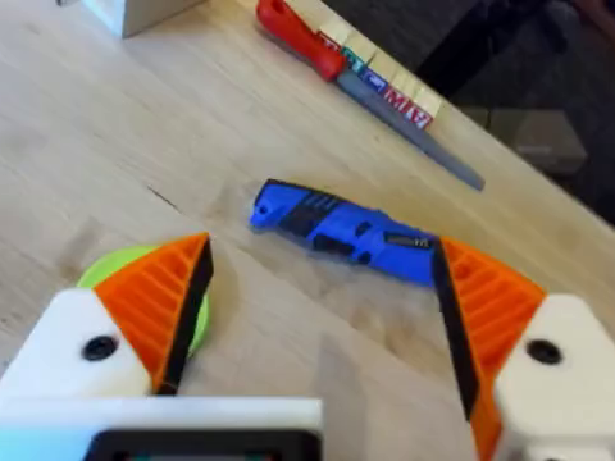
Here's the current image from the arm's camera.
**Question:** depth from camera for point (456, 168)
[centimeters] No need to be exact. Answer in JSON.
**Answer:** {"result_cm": 51}

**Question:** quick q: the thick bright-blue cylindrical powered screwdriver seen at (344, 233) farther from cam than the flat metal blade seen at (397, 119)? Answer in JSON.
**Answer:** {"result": false}

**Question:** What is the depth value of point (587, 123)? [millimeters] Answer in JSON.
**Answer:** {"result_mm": 2371}

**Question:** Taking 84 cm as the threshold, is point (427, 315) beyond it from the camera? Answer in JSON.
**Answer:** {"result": false}

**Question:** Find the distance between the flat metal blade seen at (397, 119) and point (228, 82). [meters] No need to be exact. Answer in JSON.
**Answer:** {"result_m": 0.18}

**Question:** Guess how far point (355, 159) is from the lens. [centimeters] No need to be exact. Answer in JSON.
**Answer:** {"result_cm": 46}

